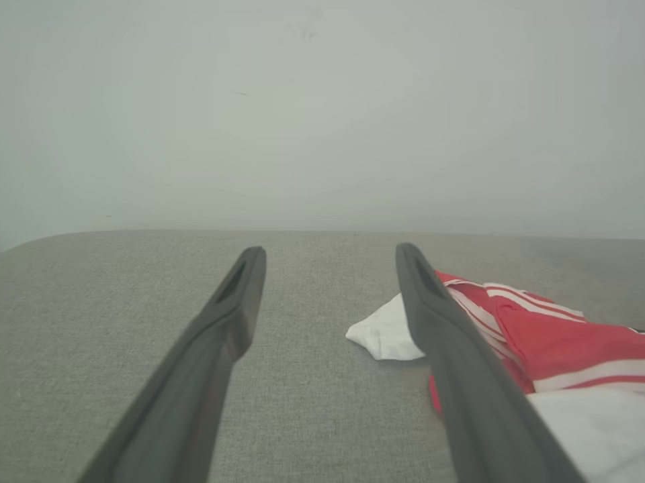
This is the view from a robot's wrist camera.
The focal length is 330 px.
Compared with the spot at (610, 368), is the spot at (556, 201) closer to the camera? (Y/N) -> N.
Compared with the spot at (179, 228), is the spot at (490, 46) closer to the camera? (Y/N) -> Y.
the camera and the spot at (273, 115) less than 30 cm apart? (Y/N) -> N.
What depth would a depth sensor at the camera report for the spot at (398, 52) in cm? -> About 50.6 cm.
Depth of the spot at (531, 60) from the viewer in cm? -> About 51.0 cm.
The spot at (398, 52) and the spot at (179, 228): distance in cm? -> About 50.9 cm.
